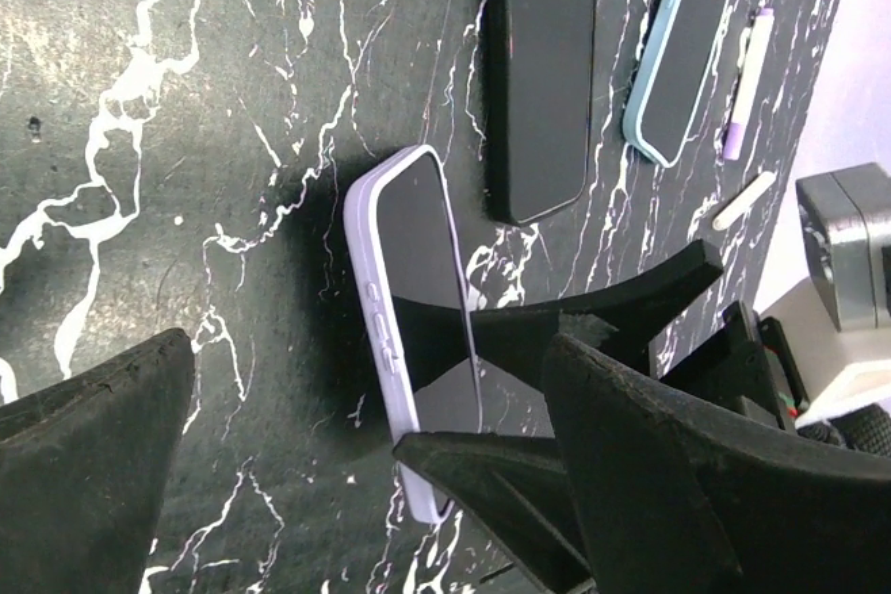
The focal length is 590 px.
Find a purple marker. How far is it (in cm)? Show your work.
Pixel: (763, 25)
Opposite edges: (730, 160), (766, 9)
Span in the image = √((766 − 730)² + (160 − 9)²) = 155 px
Real span ≈ 12.5 cm
Distance from the camera = focal length × real span / span in the image = 590 × 12.5 / 155 = 47.6 cm
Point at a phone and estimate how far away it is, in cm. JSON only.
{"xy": [679, 52], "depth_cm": 37.4}
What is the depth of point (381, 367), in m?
0.21
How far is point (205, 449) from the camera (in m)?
0.22
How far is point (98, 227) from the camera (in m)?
0.17
